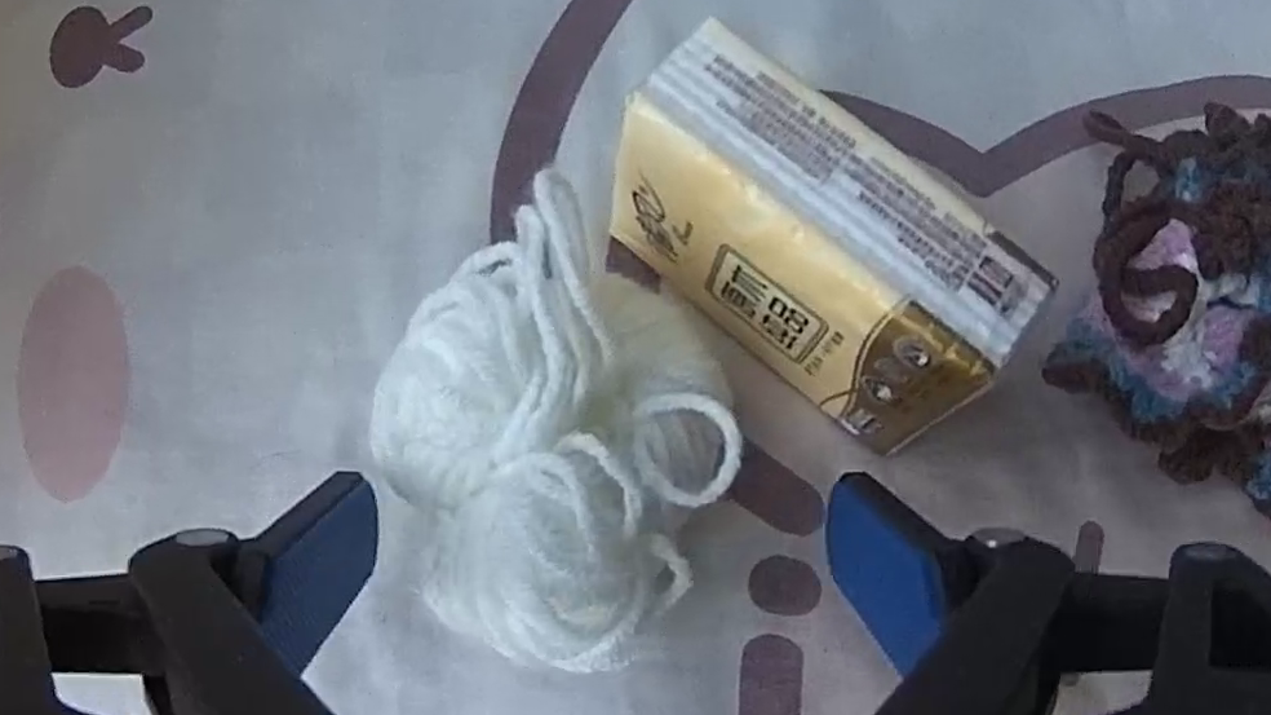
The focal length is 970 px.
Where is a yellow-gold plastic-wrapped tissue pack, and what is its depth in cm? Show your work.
Pixel: (832, 250)
Edge pixels: (634, 89), (992, 384)
Size in the image = √((992 - 634)² + (384 - 89)²) = 464 px
True size ≈ 7.3 cm
Distance from the camera = focal length · true size / size in the image = 970 · 7.3 / 464 = 15.3 cm
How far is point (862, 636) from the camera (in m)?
0.171
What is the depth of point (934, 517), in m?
0.180
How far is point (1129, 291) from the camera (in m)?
0.172
